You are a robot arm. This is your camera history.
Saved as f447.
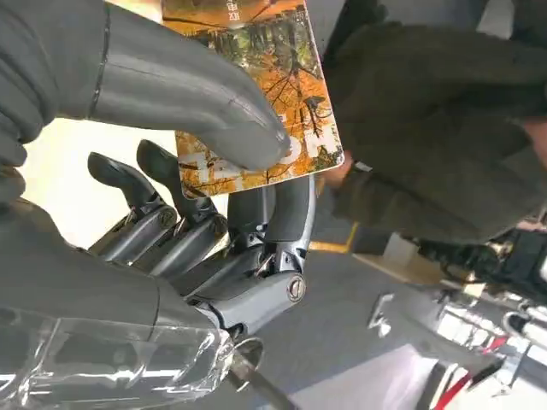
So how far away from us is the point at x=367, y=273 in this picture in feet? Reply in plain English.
Looking through the camera, the point at x=367, y=273 is about 9.7ft away.
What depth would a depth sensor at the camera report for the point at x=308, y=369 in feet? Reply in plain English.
The camera sees the point at x=308, y=369 at a depth of 9.1ft.
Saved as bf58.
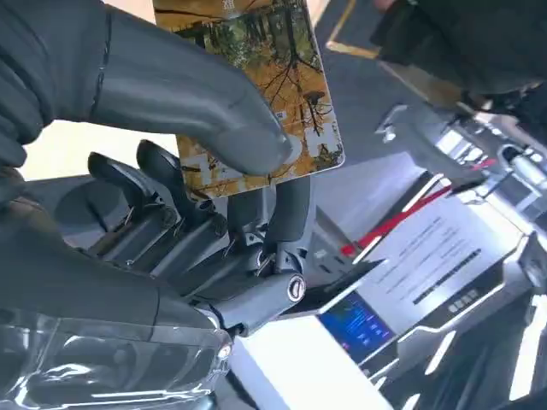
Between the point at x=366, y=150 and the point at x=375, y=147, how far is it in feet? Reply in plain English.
Straight-line distance, the point at x=375, y=147 to the point at x=366, y=150: 0.6ft.
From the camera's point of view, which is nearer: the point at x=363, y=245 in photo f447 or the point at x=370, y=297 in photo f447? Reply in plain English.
Of the point at x=363, y=245 in photo f447 and the point at x=370, y=297 in photo f447, the lower depth value goes to the point at x=363, y=245 in photo f447.
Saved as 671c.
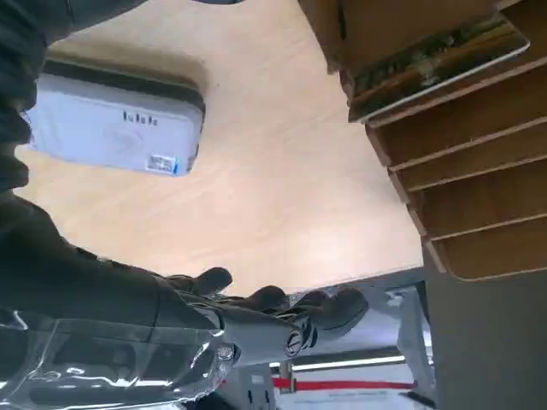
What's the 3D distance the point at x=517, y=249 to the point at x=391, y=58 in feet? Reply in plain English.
As the crow flies, the point at x=517, y=249 to the point at x=391, y=58 is 0.4ft.
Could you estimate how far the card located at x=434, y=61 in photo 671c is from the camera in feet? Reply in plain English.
Seen from the camera, the card located at x=434, y=61 in photo 671c lies at a depth of 0.4ft.
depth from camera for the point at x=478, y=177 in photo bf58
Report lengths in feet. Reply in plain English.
From where the picture was taken, the point at x=478, y=177 in photo bf58 is about 10.3ft away.
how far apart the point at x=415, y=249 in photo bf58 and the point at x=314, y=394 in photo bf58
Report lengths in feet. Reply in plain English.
The vector from the point at x=415, y=249 in photo bf58 to the point at x=314, y=394 in photo bf58 has a length of 15.5ft.
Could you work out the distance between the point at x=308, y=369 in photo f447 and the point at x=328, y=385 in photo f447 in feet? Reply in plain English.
The distance of the point at x=308, y=369 in photo f447 from the point at x=328, y=385 in photo f447 is about 1.8ft.
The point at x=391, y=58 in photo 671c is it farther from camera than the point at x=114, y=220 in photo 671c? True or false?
false
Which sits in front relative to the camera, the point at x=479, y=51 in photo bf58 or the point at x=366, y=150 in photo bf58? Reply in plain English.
Between the point at x=479, y=51 in photo bf58 and the point at x=366, y=150 in photo bf58, the lens is nearest to the point at x=479, y=51 in photo bf58.
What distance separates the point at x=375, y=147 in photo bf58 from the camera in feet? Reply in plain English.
Looking through the camera, the point at x=375, y=147 in photo bf58 is about 13.0ft away.
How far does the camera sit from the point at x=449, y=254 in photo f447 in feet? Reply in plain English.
In camera coordinates, the point at x=449, y=254 in photo f447 has a depth of 5.8ft.
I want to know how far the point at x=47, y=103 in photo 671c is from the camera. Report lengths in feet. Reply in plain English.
Looking through the camera, the point at x=47, y=103 in photo 671c is about 0.8ft away.
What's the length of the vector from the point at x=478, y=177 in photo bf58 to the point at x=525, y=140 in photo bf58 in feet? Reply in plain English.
Measured in 3D, the distance from the point at x=478, y=177 in photo bf58 to the point at x=525, y=140 in photo bf58 is 5.1ft.
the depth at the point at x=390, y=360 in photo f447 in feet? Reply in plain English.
The distance from the camera to the point at x=390, y=360 in photo f447 comes out to 13.9ft.
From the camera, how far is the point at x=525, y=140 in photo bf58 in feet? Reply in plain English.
Relative to the camera, the point at x=525, y=140 in photo bf58 sits at a depth of 5.6ft.
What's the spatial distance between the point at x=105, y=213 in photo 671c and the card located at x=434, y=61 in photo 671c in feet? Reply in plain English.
As the crow flies, the point at x=105, y=213 in photo 671c to the card located at x=434, y=61 in photo 671c is 1.3ft.
